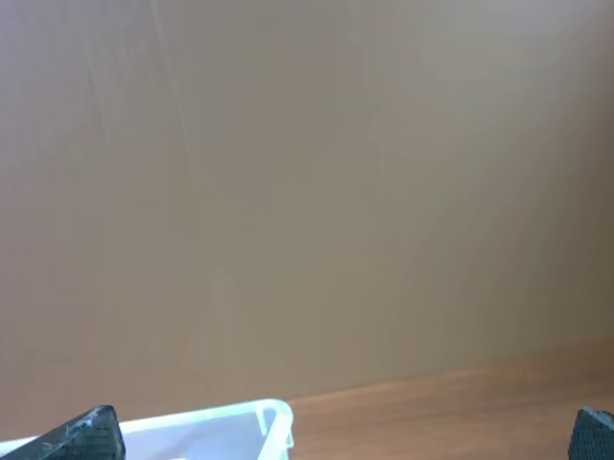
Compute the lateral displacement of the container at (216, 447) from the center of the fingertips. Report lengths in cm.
12.0 left
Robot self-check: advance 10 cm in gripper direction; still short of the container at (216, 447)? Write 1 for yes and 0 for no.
1
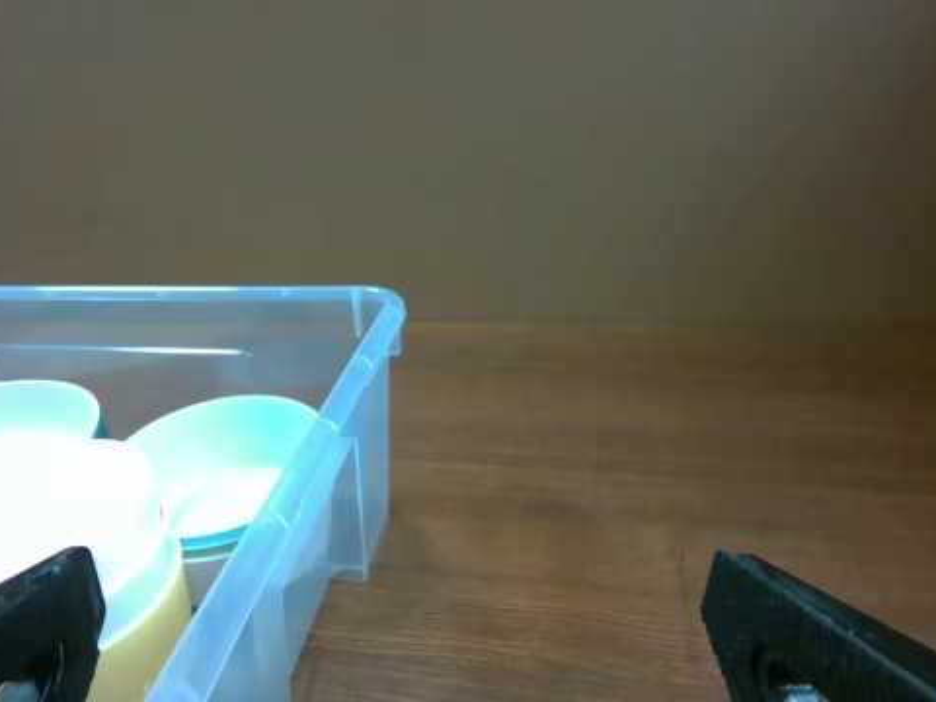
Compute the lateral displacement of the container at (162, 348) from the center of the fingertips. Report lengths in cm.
16.0 left
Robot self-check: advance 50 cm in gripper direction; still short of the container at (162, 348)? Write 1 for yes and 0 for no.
0
